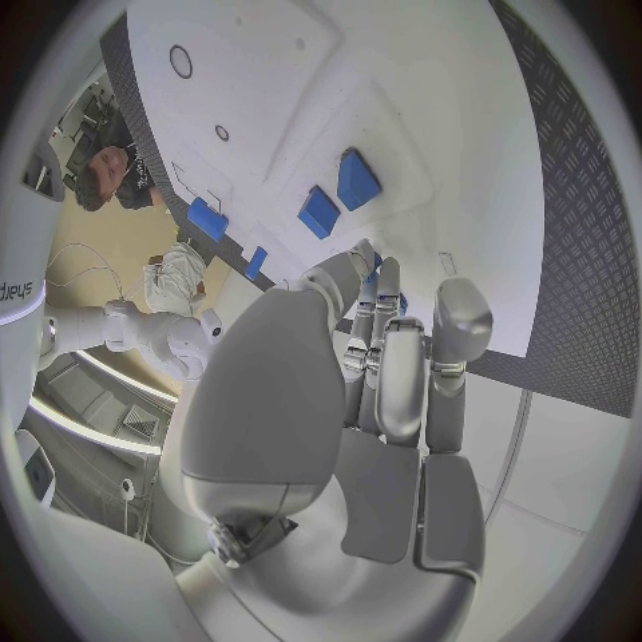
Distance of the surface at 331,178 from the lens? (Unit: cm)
About 9 centimetres from the camera.
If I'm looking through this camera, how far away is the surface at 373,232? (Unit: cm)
I'd say 12 centimetres.
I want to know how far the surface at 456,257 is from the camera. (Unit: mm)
That's 97 millimetres.
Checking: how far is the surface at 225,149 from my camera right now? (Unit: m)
Depth: 0.11 metres.
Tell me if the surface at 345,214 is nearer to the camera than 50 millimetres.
no
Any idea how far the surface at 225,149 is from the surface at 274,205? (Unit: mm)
Looks like 59 millimetres.
